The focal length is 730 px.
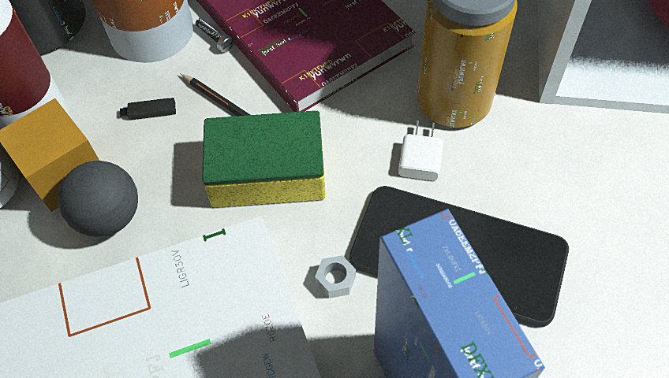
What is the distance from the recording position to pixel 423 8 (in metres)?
0.669

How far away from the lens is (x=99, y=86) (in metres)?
0.633

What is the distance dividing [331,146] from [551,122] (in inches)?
7.17

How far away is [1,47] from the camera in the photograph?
1.699 ft

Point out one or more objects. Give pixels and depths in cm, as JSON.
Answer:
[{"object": "sponge", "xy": [263, 159], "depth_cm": 54.1}, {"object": "nut", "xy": [334, 265], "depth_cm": 53.1}, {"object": "ball", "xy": [98, 198], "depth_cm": 51.5}, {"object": "plug", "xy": [420, 156], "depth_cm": 56.8}]

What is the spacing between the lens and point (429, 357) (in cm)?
35.1

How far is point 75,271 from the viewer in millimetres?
544

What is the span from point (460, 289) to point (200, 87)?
357mm

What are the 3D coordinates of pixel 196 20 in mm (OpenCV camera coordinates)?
(-124, -151, 654)

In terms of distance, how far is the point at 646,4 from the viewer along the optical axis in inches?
25.54

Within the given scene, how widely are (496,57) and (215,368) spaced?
0.963ft

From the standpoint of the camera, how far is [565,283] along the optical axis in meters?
0.528

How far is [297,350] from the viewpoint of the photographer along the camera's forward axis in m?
0.479

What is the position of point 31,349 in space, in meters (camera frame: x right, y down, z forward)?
(-0.201, 0.107, 0.485)

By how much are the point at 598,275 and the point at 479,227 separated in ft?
0.301

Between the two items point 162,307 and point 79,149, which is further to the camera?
point 79,149

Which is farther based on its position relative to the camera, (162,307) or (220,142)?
(220,142)

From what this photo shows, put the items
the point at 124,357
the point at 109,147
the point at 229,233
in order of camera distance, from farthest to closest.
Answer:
the point at 109,147
the point at 229,233
the point at 124,357
